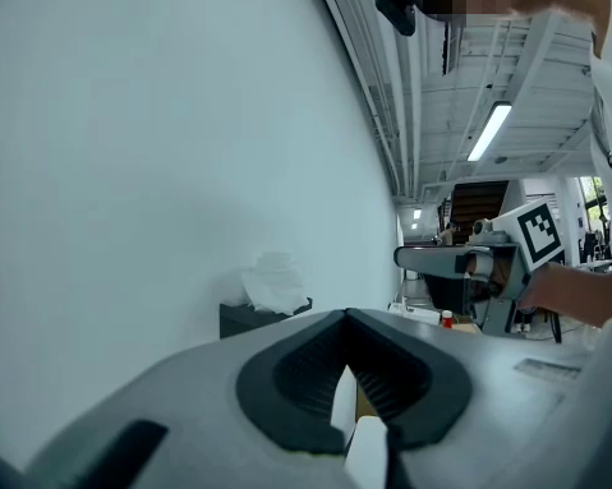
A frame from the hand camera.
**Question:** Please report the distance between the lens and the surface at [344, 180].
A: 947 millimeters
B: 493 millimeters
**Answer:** A

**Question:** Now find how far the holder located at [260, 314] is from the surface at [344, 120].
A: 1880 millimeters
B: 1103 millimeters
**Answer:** B

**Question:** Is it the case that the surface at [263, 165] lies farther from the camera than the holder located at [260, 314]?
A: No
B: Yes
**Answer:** B

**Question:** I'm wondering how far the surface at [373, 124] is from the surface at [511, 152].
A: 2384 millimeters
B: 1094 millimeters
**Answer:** A

